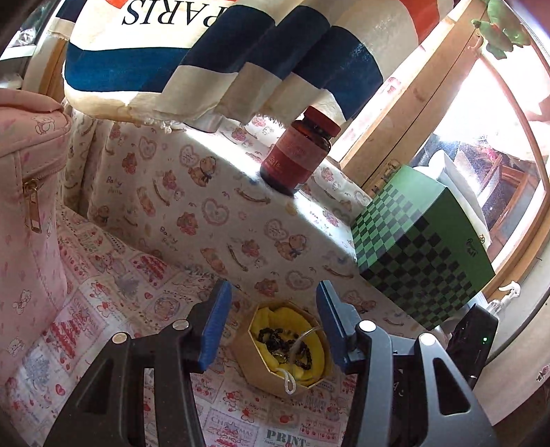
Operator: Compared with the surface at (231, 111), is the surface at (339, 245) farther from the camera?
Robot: yes
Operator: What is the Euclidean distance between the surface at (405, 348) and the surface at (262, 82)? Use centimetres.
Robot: 18.1 centimetres
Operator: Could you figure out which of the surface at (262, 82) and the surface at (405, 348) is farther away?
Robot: the surface at (262, 82)
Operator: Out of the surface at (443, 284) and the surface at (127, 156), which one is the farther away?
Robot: the surface at (127, 156)
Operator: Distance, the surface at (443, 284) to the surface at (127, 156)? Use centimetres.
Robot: 45.2 centimetres
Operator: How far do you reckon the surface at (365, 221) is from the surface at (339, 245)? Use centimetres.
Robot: 7.8 centimetres
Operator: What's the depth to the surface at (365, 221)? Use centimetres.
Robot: 28.6 centimetres
